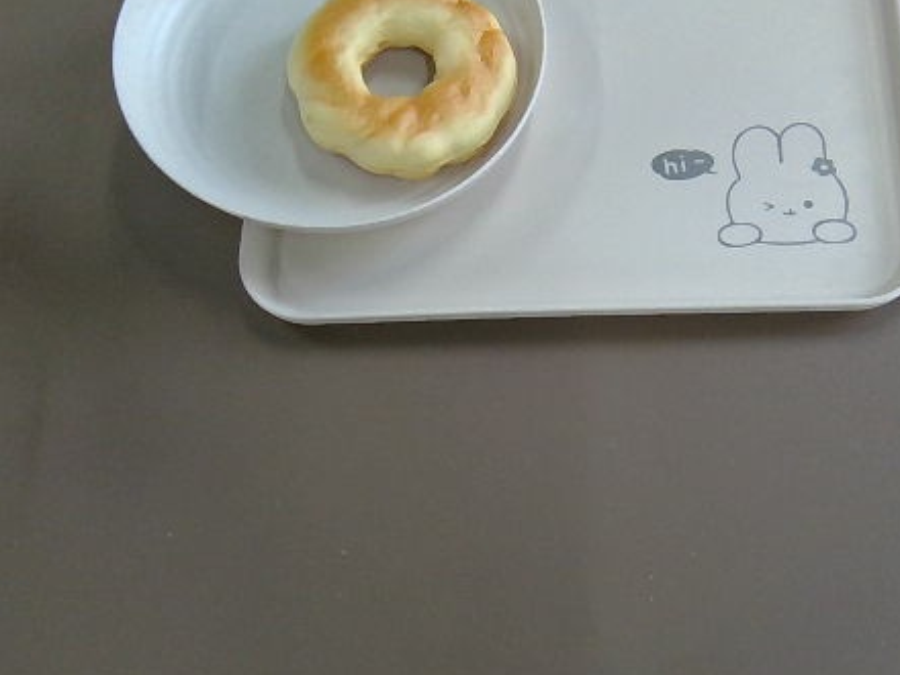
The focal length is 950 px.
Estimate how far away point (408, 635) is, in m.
0.383
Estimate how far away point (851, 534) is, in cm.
38.0
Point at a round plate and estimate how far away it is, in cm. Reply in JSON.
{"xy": [195, 117], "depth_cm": 44.7}
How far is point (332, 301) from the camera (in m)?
0.431
